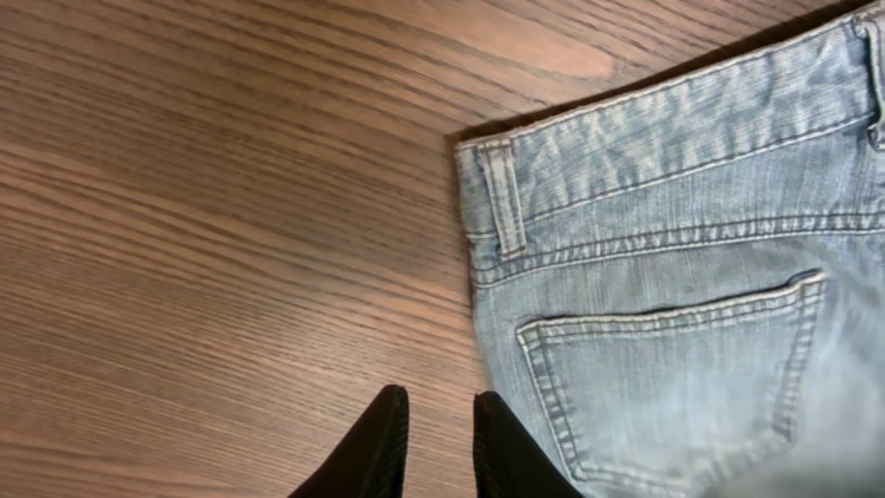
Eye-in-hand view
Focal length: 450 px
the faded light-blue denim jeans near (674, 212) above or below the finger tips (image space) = above
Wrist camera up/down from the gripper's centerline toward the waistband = up
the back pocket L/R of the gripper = right
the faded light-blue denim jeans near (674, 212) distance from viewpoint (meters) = 0.209
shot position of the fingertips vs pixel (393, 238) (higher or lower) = lower
